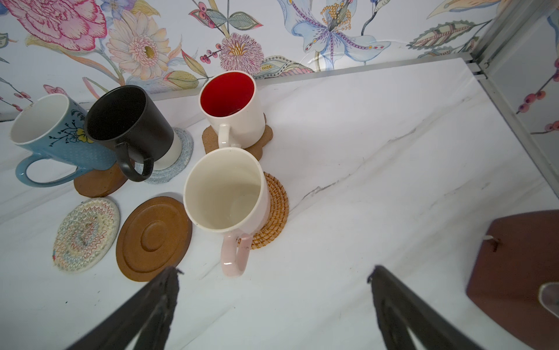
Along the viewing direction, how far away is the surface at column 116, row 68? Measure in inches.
About 16.2 in
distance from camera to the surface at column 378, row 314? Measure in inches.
About 3.5 in
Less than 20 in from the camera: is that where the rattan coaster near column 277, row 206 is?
Yes
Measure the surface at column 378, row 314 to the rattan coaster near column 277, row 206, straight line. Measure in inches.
About 7.6 in
